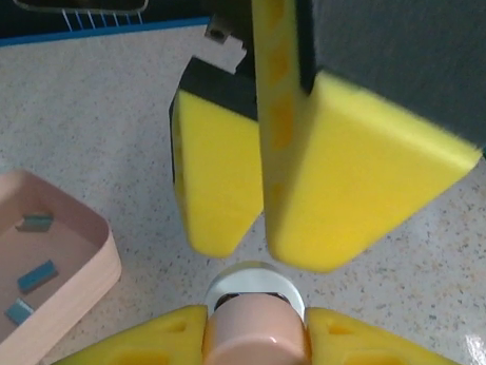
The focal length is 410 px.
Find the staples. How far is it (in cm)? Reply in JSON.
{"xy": [38, 275], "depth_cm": 28.9}
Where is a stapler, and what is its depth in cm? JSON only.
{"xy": [256, 352], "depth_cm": 7.1}
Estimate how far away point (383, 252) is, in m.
0.279
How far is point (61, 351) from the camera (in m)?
0.254
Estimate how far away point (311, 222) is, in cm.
7.6
